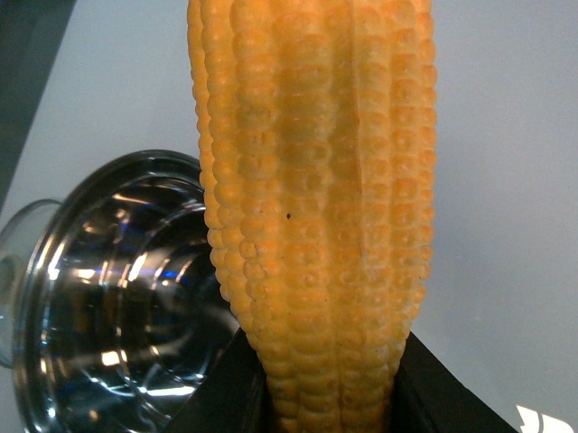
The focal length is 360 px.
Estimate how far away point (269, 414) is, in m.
0.070
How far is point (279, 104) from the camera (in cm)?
6.2
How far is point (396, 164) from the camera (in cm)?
6.4
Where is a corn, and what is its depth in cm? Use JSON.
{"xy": [316, 207], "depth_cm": 6.2}
